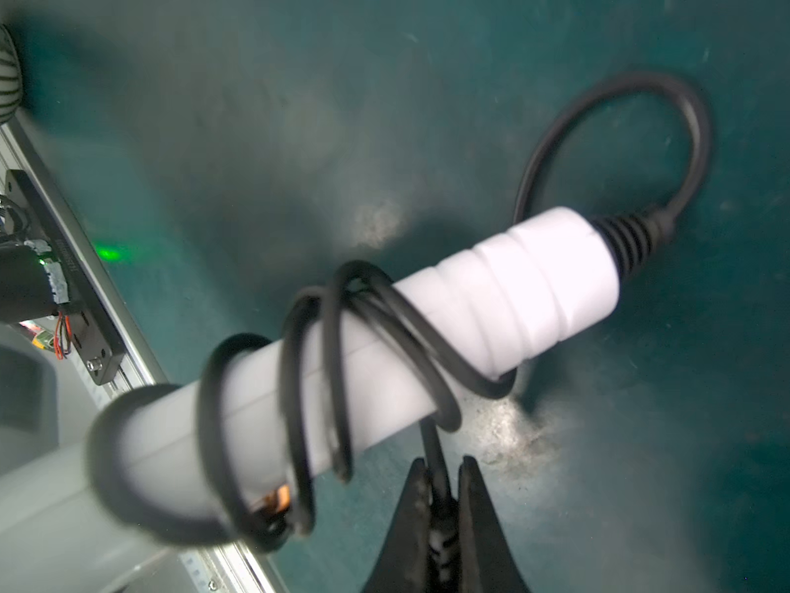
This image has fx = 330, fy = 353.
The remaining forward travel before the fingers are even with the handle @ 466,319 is 0.7 centimeters.
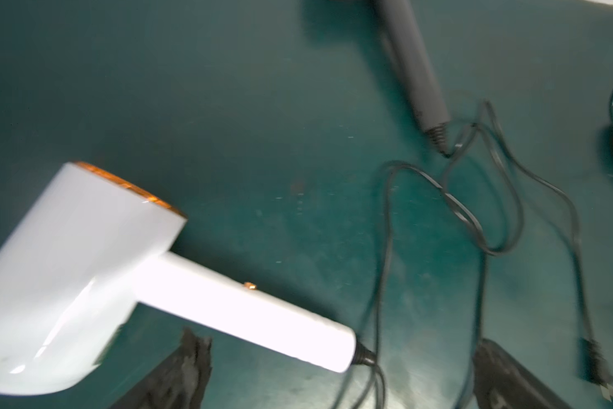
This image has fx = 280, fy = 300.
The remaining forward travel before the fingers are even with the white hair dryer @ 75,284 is 5.1 centimeters.
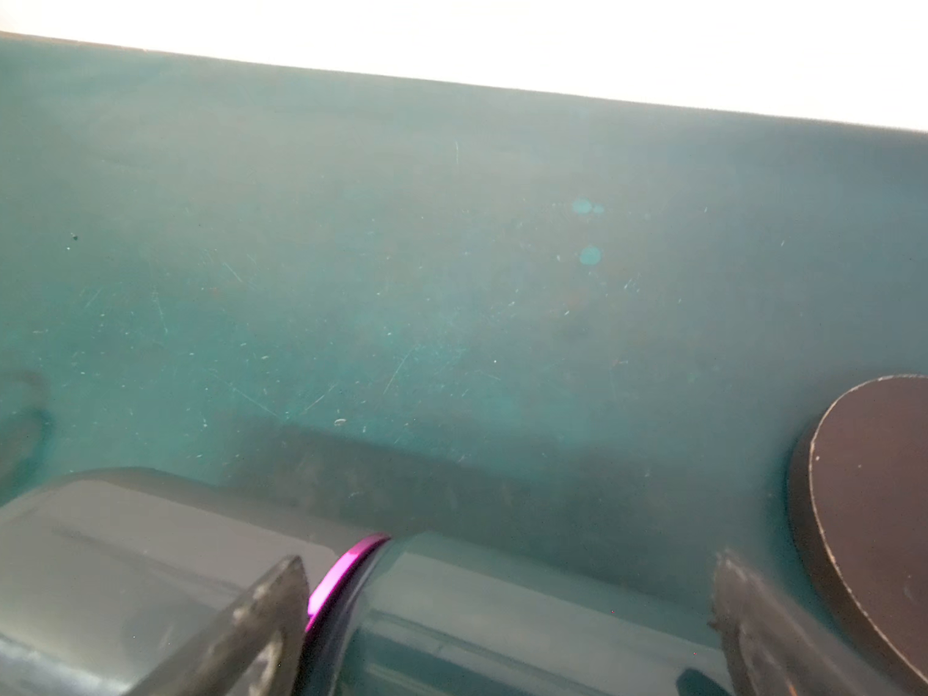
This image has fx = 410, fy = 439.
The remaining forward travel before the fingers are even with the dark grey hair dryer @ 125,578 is 1.4 centimeters.
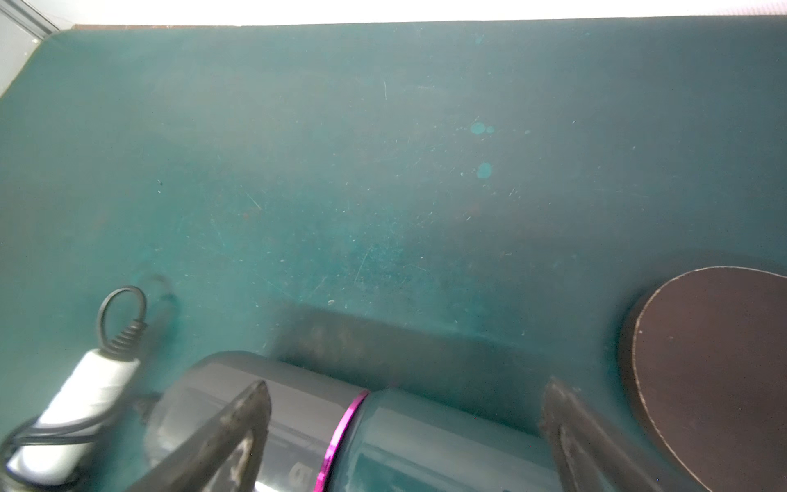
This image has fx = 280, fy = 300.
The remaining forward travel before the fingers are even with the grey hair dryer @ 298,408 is 3.2 centimeters.
